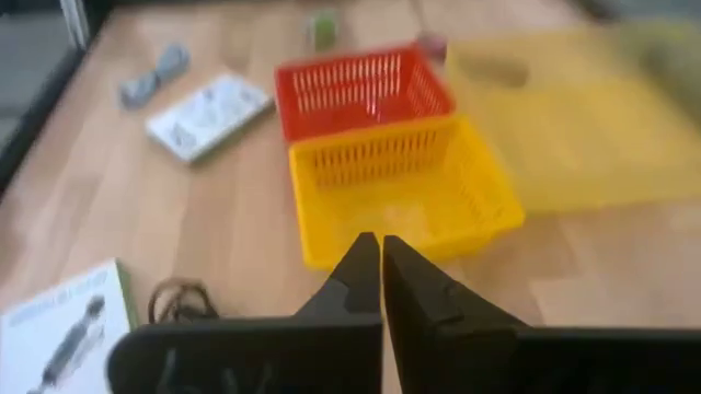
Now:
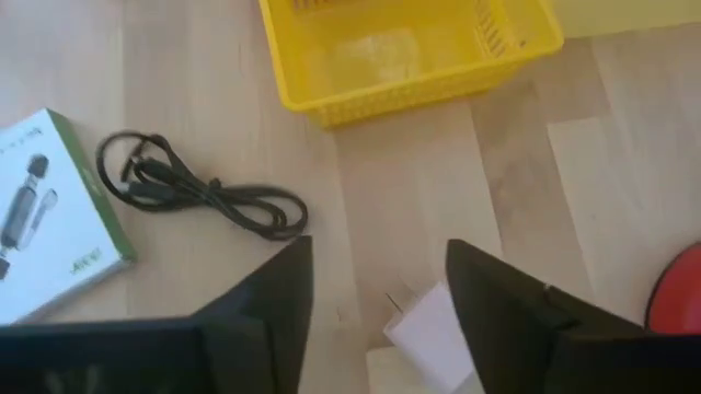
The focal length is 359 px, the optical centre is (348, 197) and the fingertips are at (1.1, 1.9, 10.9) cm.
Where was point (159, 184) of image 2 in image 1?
[192, 326]
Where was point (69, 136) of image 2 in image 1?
[126, 280]
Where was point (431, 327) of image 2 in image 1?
out of view
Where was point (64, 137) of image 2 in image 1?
[122, 281]
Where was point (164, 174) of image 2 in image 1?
[198, 318]
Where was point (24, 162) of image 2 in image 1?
[85, 302]
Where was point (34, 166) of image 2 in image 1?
[92, 306]
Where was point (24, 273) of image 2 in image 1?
out of view
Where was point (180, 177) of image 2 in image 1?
[210, 320]
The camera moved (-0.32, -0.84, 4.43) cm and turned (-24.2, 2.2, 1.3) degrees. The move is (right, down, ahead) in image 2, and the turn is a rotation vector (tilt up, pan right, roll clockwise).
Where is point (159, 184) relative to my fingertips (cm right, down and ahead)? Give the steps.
Match in image 1: (192, 326)
Lens distortion: small
Without the rotation = (192, 326) rotated by (24.2, -2.2, -1.3) degrees = (186, 173)
Parallax in x = 186 − 159 = 27 px
Pixels from centre = 186 − 348 = -162 px
Depth = (focal length × move right − pixels from centre × move ahead) / parallax = (359 × (-0.32) − (-162) × 4.43) / 27 = (-114.88 − (-717.66)) / 27 = 602.78 / 27 = 22.3 cm
Right of the camera ≈ -11.9 cm
Down from the camera ≈ -0.8 cm
From the fingertips = (right, down, depth) − fingertips = (-11.9, -0.8, 22.3) − (1.1, 1.9, 10.9) = (-13.0, -2.7, 11.4) cm
Is that point where the fingertips would close? no
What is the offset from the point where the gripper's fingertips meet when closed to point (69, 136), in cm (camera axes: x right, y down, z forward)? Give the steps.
Match in image 1: (126, 280)
Lens distortion: small
Without the rotation = (126, 280) rotated by (24.2, -2.2, -1.3) degrees = (109, 131)
Parallax in x = 109 − 69 = 40 px
Pixels from centre = 109 − 348 = -239 px
Depth = (focal length × move right − pixels from centre × move ahead) / parallax = (359 × (-0.32) − (-239) × 4.43) / 40 = (-114.88 − (-1058.77)) / 40 = 943.89 / 40 = 23.6 cm
Right of the camera ≈ -18.6 cm
Down from the camera ≈ -4.1 cm
From the fingertips = (right, down, depth) − fingertips = (-18.6, -4.1, 23.6) − (1.1, 1.9, 10.9) = (-19.7, -6.0, 12.7) cm
Is that point where the fingertips would close? no
